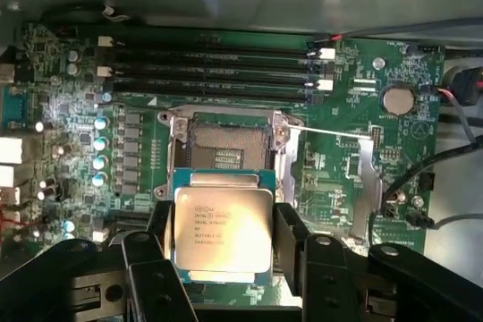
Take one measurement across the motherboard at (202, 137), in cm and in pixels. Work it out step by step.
Real size ≈ 30.3 cm
Opposite edges: (4, 134), (435, 141)
Size in the image = √((435 − 4)² + (141 − 134)²) = 431 px
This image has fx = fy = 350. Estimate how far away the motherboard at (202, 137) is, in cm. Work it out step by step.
Depth = focal length × real size ÷ size in the image = 350 × 30.3 ÷ 431 = 24.6 cm
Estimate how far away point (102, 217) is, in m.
0.256
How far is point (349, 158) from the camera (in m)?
0.251
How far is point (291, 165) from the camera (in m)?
0.243
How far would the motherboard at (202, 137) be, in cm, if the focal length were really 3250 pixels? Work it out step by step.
Depth = focal length × real size ÷ size in the image = 3250 × 30.3 ÷ 431 = 228.5 cm
